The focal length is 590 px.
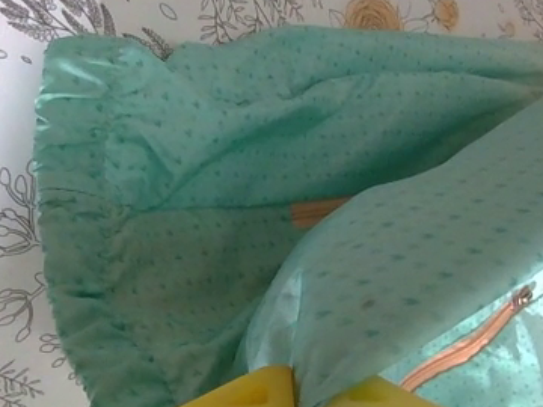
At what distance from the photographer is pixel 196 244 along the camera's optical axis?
0.218 meters

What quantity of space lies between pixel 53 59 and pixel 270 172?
88 mm

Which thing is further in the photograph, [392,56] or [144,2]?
[392,56]

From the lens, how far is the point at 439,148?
267 millimetres

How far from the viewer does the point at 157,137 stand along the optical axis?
20.2 cm

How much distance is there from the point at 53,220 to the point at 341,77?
12.8 cm

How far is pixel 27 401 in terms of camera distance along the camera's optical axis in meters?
0.203

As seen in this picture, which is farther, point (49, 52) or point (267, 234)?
point (267, 234)

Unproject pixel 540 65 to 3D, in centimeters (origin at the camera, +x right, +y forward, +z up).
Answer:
(15.5, 32.8, 8.0)

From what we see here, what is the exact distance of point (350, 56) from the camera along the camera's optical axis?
0.249 meters

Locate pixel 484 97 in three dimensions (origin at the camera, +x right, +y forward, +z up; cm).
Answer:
(10.5, 28.1, 5.2)

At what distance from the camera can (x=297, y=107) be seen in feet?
0.751

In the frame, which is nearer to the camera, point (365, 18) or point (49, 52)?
point (49, 52)

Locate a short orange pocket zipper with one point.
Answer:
(477, 339)

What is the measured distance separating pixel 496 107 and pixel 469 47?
0.034 metres

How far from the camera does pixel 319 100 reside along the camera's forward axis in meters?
0.234

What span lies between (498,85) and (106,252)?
0.682 feet

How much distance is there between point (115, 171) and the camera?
0.198 meters
